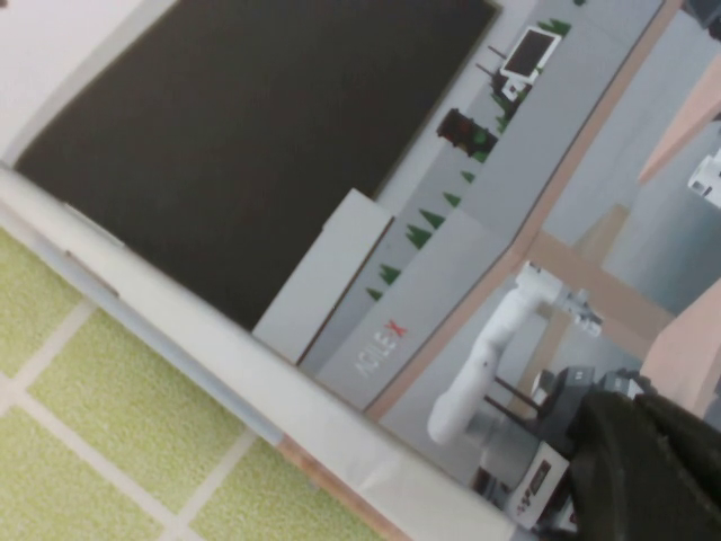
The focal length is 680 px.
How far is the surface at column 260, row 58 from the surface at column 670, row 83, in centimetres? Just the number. 9.5
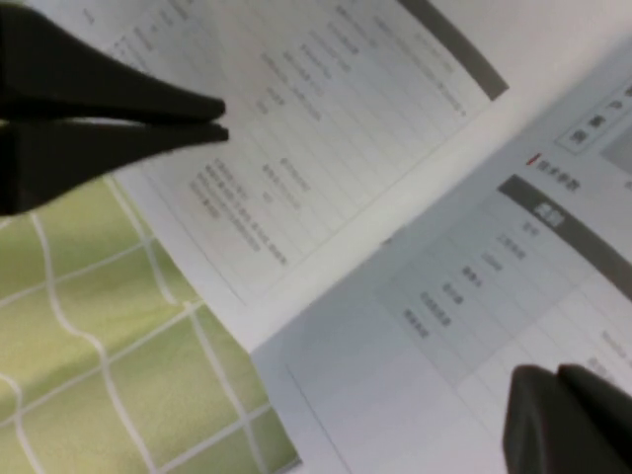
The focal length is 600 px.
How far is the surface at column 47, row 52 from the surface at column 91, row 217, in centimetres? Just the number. 11.8
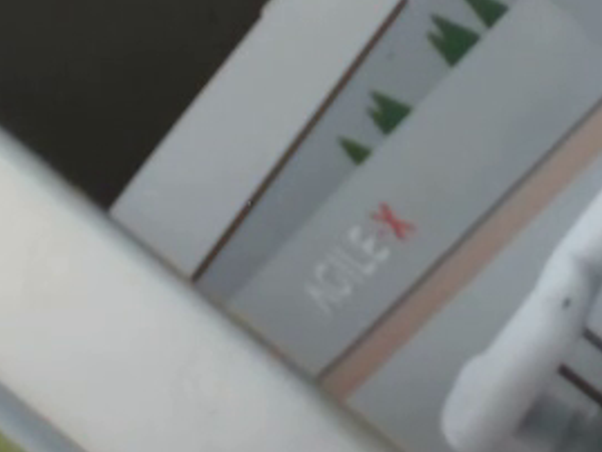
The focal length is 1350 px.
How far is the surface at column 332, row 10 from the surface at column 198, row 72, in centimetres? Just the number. 1.6
